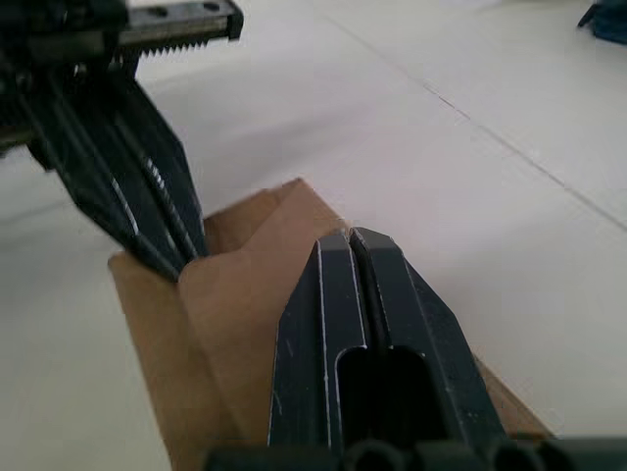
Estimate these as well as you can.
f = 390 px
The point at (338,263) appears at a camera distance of 7 cm.
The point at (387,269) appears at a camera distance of 7 cm.
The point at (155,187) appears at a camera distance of 11 cm.
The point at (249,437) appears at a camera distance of 8 cm.
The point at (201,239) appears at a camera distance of 10 cm.
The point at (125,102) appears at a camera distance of 12 cm.
